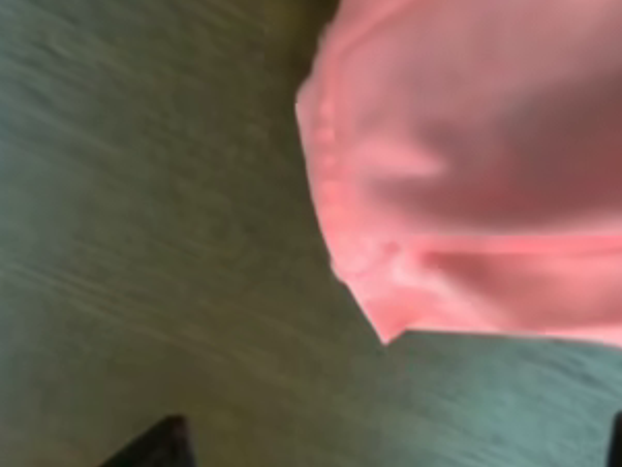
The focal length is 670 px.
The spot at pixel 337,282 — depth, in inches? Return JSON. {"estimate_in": 5.7}
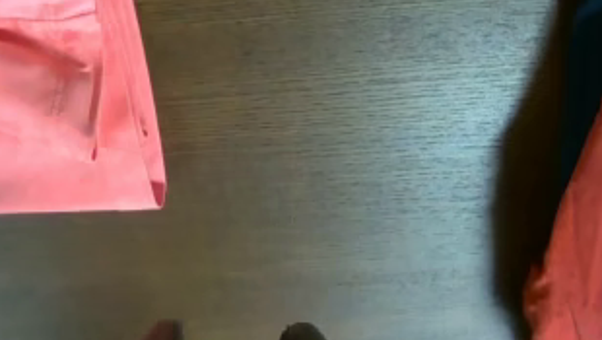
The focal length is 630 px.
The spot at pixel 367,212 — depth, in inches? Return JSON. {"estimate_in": 12.3}
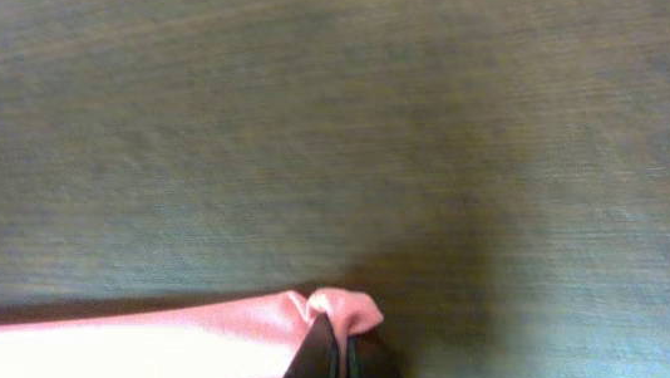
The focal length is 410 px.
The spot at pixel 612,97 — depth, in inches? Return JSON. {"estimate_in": 3.3}
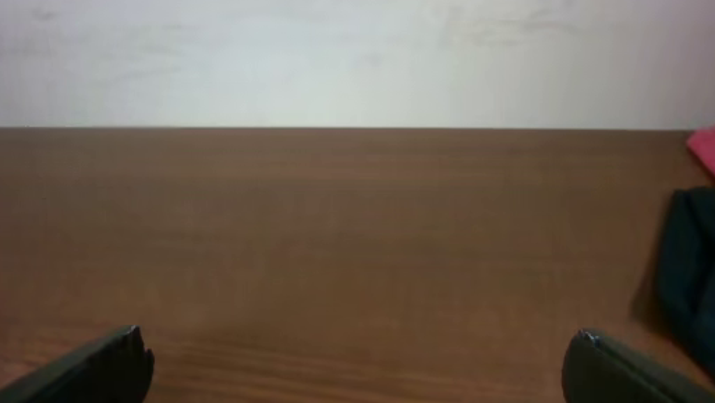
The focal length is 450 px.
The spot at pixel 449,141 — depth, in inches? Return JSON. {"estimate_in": 23.1}
